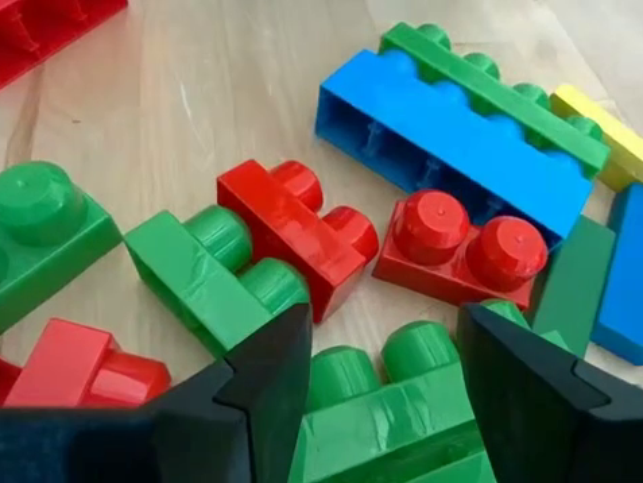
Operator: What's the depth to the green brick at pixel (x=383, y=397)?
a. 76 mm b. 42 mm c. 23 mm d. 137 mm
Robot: d
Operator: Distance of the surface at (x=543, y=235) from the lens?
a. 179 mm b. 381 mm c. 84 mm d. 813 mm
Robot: a
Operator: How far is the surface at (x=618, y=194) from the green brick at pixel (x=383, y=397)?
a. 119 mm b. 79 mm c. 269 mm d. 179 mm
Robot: d
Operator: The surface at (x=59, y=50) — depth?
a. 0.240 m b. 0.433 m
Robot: a
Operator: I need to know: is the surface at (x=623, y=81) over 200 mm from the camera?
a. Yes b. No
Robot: a
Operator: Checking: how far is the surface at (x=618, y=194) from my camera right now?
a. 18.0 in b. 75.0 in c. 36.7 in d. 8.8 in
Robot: d
